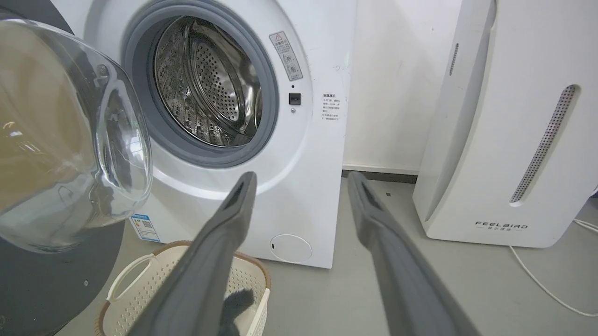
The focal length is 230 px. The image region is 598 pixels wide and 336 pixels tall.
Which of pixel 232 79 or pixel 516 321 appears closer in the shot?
pixel 516 321

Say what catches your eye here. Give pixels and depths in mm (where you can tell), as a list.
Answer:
- white appliance (509, 116): 491 mm
- door (46, 289)

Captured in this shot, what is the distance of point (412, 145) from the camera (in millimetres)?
924

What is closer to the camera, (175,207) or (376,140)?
(175,207)

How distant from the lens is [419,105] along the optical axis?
0.847 m

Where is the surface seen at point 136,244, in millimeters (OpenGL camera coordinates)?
(-534, -258, -743)

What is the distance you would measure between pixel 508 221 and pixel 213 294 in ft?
2.799

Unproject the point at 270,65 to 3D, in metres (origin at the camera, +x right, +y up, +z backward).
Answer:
(-0.050, 0.180, -0.409)

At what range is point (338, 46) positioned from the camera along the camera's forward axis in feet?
1.161

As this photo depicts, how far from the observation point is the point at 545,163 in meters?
0.524

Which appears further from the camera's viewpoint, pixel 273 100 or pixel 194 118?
pixel 194 118

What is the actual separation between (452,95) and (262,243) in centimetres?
63.9

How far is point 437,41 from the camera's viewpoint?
0.745 meters

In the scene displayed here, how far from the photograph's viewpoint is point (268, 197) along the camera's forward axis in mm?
533

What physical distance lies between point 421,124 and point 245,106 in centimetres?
67.1

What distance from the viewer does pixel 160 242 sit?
708mm

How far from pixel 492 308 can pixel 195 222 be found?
791mm

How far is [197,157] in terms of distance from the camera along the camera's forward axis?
541mm
